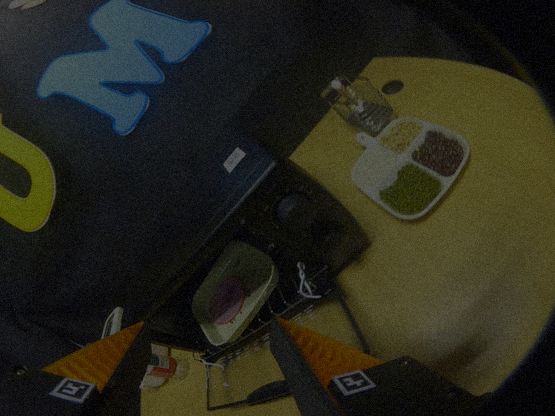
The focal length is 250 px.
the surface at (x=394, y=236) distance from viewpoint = 9.9 in
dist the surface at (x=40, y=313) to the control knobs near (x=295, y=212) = 38.0 in
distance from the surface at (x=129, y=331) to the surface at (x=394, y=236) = 10.4 in
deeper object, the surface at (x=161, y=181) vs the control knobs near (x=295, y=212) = The surface at (x=161, y=181)
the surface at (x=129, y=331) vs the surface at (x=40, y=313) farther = The surface at (x=40, y=313)
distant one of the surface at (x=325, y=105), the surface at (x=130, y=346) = The surface at (x=325, y=105)
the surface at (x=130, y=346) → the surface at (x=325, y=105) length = 24.4 in
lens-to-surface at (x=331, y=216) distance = 9.2 in
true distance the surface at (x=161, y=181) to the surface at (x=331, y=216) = 17.1 in
